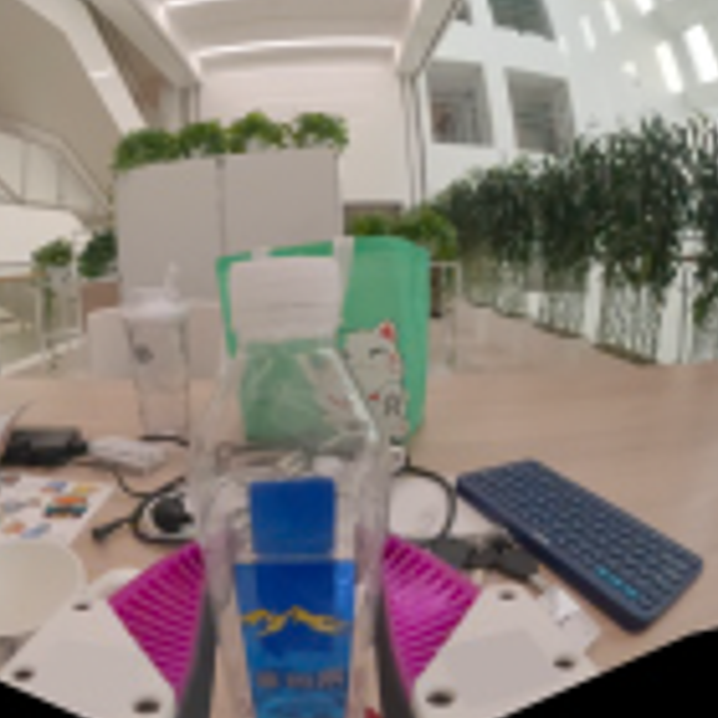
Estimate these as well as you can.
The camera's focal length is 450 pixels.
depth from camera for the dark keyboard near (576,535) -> 0.342 m
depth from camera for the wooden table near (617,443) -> 0.559 m
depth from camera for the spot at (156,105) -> 6.247 m
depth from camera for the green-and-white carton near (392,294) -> 0.527 m
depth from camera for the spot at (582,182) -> 2.563 m
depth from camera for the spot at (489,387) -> 0.860 m
